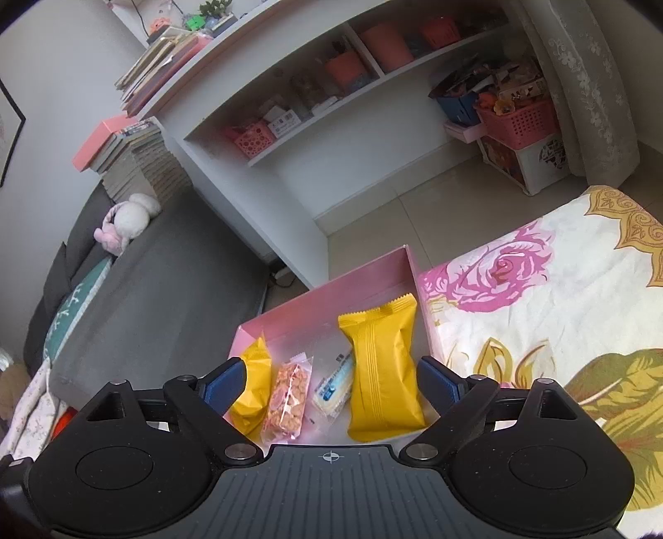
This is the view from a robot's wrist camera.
**Question:** Compute the depth of the point at [271, 348] in camera coordinates. Use millimetres. No need to be exact. Leave out the unit.
**Answer:** 405

**Question:** Give me the depth of the point at [487, 392]. Use millimetres. No need to be exact. Leave out the unit.
**Answer:** 80

**Question:** Report the depth value at the point at [349, 37]. Use millimetres. No need to be exact. Leave out the unit.
**Answer:** 653

**Question:** Camera distance of the point at [133, 186], in millimetres? No need to be exact. Leave out the unit.
**Answer:** 772

**Question:** Say the depth of the point at [454, 222]. Use millimetres. No need to be exact. Leave out the unit.
**Answer:** 861

**Question:** How far away does the point at [558, 355] sit from the point where this was shot, in millimetres? No need to be exact. Leave out the unit.
**Answer:** 187

**Question:** At what distance from the camera does the point at [326, 151] appear, in millimetres? No need to be exact. Leave out the unit.
**Answer:** 1021

**Question:** I want to know how far the point at [454, 222] is from the point at [326, 151]. Use millimetres. No need to be exact. Leave out the unit.
**Answer:** 505

